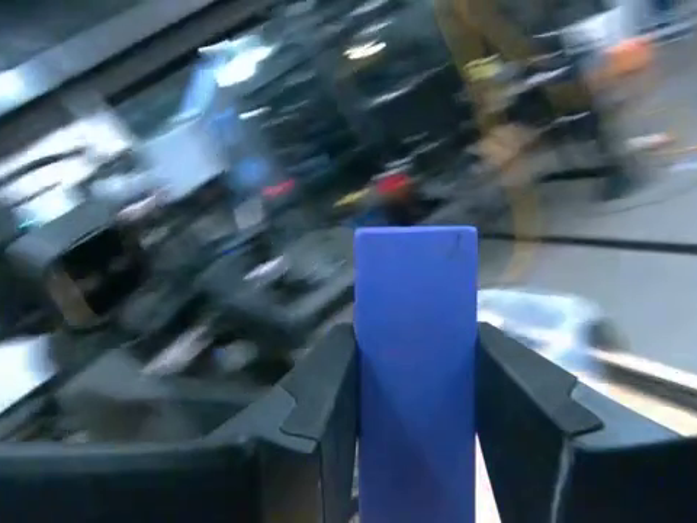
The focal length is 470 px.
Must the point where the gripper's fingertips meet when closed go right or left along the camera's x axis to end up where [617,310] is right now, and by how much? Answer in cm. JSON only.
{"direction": "right", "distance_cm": 111.6}

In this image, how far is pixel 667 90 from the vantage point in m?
3.572

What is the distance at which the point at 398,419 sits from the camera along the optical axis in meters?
0.097

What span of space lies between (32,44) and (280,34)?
1549 millimetres

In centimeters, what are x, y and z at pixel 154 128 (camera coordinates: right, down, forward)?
(-133.0, -91.6, 331.6)

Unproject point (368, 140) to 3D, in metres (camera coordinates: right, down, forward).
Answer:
(0.155, -0.925, 3.603)

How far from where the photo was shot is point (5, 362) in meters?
2.750

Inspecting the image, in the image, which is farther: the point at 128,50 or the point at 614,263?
the point at 128,50

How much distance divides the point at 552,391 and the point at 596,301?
7.374ft

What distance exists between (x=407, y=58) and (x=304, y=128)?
0.931 meters

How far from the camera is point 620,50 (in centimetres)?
342.4

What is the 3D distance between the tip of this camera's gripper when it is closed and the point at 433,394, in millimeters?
15

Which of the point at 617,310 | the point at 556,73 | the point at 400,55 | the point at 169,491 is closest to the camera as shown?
the point at 169,491

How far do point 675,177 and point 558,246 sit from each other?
730 mm

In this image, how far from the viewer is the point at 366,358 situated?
3.81 inches

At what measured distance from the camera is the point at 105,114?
125.60 inches

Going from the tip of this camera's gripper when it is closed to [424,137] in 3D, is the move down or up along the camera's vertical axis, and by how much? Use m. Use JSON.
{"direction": "up", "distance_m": 0.615}

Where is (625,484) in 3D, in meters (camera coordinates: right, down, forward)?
(0.029, 0.023, 0.047)

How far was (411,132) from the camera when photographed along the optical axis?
7.282 feet

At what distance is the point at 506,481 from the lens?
7.8cm

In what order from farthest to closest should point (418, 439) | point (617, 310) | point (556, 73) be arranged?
point (556, 73) > point (617, 310) > point (418, 439)

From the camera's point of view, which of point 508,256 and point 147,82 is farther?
point 147,82

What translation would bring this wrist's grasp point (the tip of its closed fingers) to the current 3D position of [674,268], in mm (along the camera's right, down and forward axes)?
(1371, 9, 1814)

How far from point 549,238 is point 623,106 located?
5.320ft

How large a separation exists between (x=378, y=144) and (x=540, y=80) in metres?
1.322

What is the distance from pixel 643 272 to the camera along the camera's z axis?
2.010 m

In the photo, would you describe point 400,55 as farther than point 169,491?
Yes
